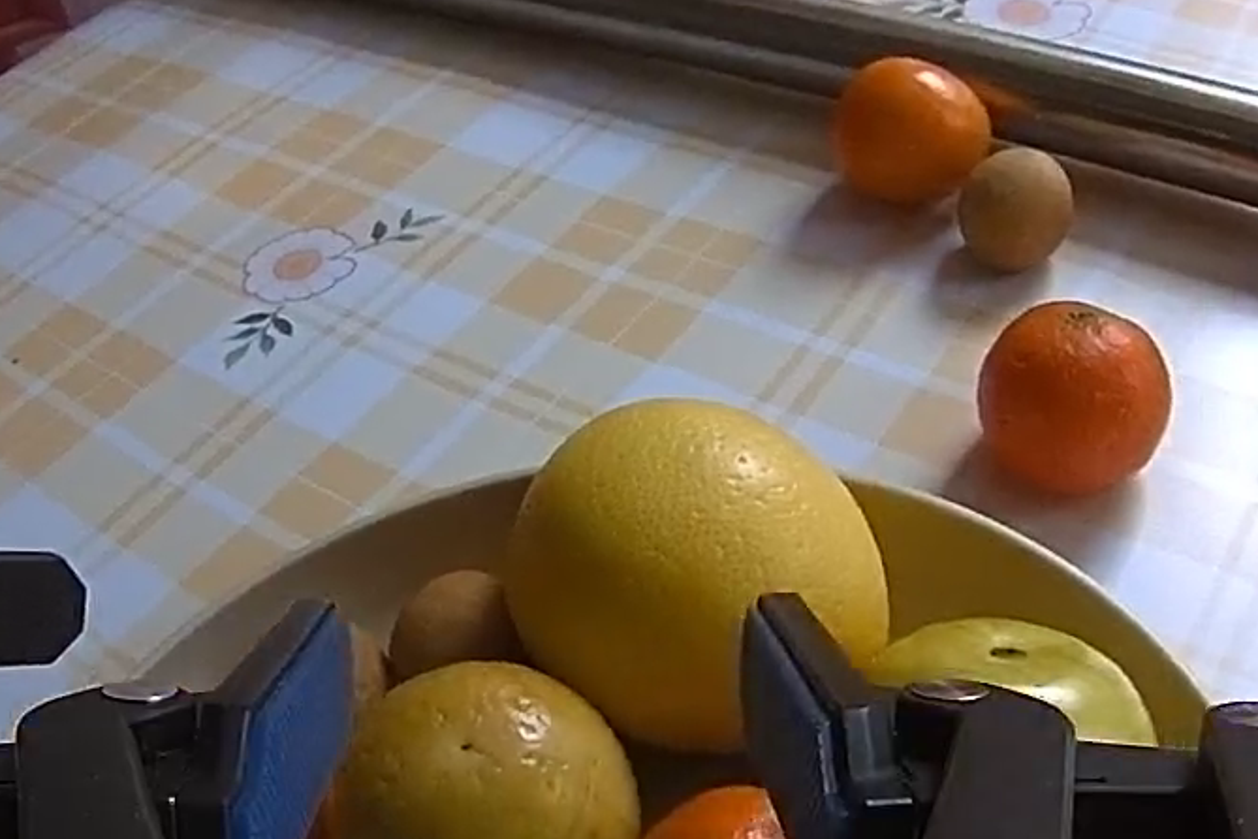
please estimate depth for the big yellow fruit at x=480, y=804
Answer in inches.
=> 7.1 in
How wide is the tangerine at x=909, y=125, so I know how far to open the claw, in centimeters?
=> 3.8 cm
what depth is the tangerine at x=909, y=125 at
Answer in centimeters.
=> 32.6 cm
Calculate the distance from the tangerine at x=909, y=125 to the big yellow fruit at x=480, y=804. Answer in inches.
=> 8.1 in
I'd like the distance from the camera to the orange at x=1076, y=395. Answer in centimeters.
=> 24.8 cm
